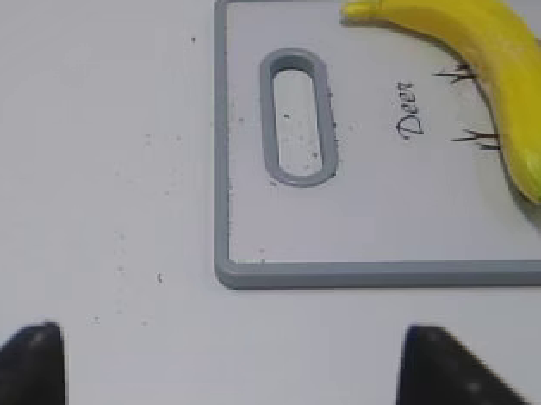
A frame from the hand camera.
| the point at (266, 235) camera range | 17.0 in |
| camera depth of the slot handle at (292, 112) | 19.3 in |
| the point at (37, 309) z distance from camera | 15.9 in |
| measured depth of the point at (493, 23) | 19.3 in |
